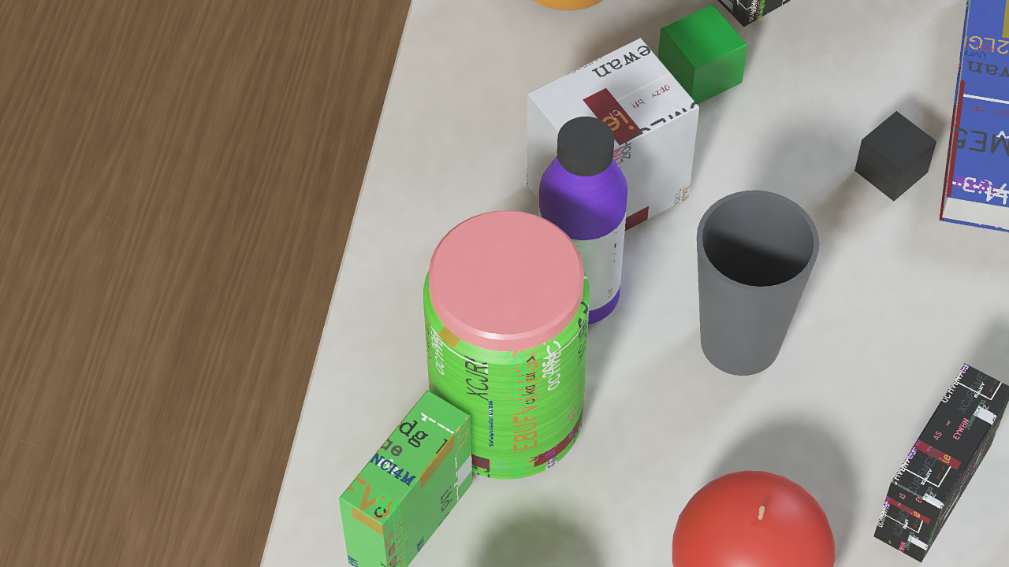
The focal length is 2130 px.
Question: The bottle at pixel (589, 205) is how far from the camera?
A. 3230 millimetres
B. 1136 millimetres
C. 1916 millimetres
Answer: B.

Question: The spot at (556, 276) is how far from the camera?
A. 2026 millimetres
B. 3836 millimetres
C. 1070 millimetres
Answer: C.

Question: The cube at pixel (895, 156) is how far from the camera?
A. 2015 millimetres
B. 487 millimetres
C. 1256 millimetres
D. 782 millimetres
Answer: C.

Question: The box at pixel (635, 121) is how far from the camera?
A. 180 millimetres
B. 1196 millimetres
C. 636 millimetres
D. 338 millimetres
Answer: B.

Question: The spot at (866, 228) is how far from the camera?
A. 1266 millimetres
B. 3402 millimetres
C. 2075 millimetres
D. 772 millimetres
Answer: A.

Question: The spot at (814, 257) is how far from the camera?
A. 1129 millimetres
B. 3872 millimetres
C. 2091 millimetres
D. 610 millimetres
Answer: A.

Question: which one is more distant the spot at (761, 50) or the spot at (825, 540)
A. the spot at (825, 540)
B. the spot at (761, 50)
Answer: B.

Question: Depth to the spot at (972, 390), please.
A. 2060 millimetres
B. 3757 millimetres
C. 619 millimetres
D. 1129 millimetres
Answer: D.

